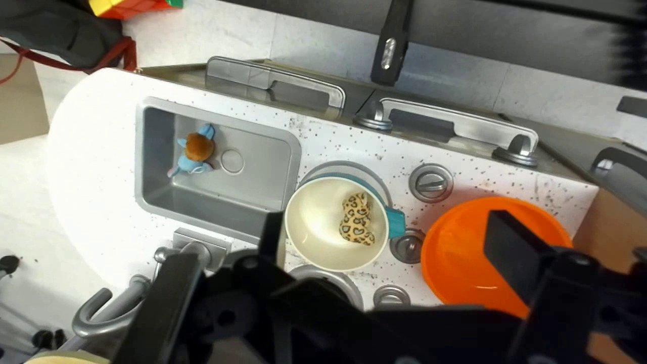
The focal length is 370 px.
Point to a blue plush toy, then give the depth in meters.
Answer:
(194,154), 0.557 meters

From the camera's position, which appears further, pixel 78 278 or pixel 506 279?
pixel 78 278

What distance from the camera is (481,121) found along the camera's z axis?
21.42 inches

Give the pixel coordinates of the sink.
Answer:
(263, 172)

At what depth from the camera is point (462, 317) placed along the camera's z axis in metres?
0.09

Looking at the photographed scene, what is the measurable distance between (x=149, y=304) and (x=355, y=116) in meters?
0.43

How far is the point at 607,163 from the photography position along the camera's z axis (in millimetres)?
503

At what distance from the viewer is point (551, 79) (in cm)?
87.0

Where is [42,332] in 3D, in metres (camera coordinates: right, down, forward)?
(-1.188, 0.639, 1.579)

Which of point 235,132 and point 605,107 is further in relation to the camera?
point 605,107

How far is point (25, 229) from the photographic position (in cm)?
141.9

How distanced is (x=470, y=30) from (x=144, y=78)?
1.371ft

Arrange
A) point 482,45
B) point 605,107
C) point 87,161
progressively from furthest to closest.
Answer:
1. point 605,107
2. point 87,161
3. point 482,45

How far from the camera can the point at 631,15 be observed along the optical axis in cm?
22.6

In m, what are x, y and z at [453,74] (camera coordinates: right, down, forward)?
(0.319, -0.265, 0.906)

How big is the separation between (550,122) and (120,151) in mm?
924

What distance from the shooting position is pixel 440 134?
527 mm

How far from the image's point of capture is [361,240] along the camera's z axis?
17.48 inches

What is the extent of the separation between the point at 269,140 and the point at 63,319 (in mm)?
1528
